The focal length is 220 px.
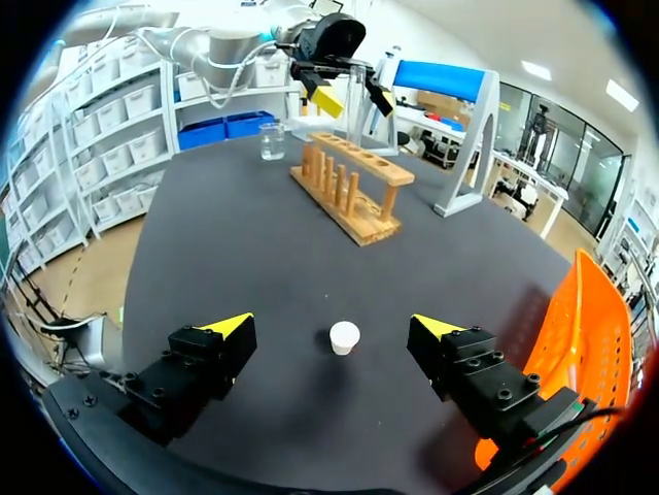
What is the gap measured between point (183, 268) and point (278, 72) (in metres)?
1.834

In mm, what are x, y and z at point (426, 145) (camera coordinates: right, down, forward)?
(1495, -1525, 3045)

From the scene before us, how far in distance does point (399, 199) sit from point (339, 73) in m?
0.233

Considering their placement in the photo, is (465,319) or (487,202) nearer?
(465,319)

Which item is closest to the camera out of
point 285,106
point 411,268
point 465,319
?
point 465,319

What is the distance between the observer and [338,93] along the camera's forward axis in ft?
7.363

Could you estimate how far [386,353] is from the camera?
0.526ft

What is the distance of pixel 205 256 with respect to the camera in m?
0.232

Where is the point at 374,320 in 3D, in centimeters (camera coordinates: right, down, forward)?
(3.6, 7.2, 18.6)

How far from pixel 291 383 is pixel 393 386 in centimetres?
7.9

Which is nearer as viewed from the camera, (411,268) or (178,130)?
(411,268)

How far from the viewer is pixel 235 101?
5.825 ft

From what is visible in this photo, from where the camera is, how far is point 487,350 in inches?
2.34

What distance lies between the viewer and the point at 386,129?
280.5 cm

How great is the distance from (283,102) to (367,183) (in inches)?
88.27

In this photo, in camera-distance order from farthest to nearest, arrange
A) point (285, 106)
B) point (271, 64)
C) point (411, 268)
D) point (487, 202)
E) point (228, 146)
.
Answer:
point (285, 106)
point (271, 64)
point (228, 146)
point (487, 202)
point (411, 268)

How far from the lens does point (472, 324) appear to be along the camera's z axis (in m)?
0.178

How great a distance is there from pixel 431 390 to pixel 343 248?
183 millimetres

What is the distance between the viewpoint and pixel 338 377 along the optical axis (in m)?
0.143

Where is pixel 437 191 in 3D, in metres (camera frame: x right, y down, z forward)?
(0.215, -0.103, 0.409)

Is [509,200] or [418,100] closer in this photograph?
[509,200]

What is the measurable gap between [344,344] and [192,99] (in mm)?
1932

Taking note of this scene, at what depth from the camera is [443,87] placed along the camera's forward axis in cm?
28.4
